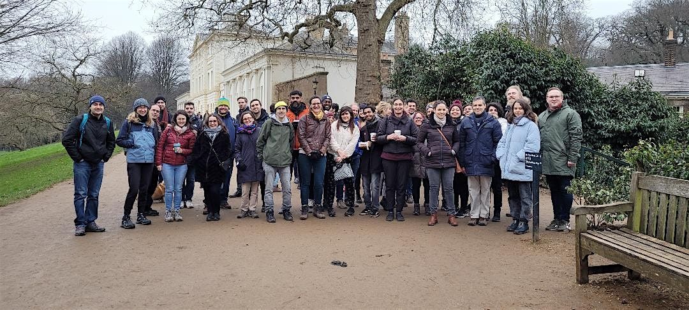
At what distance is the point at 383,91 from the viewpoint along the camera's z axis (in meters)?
27.2

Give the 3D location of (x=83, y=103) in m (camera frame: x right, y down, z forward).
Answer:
(-15.52, -3.10, 29.94)

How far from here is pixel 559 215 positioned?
724cm

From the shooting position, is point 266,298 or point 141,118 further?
point 141,118

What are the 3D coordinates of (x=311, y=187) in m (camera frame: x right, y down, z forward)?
(-0.59, 0.58, 8.81)

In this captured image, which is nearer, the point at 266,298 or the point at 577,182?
the point at 266,298

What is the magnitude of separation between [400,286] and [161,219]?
479 centimetres

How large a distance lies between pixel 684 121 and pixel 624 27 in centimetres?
3814

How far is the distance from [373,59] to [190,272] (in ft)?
37.1

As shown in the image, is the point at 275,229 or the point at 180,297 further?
the point at 275,229

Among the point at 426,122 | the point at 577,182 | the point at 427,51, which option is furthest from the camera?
the point at 427,51

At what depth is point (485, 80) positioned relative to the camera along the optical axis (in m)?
12.7

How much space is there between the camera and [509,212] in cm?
886

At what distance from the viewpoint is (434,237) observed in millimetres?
6875

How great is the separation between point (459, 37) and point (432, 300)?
13.4m

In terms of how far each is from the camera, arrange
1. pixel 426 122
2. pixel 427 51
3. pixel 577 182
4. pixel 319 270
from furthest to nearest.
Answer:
pixel 427 51
pixel 426 122
pixel 577 182
pixel 319 270

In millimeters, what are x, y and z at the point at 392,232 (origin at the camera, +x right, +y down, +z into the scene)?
(676, 1103, 7152)

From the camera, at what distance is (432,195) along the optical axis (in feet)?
25.7

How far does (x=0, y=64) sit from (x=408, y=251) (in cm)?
1764

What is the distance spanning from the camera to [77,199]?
22.8 ft

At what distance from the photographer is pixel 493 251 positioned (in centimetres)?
617

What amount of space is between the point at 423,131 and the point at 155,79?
68900 millimetres

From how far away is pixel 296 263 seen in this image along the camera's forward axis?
18.3 feet
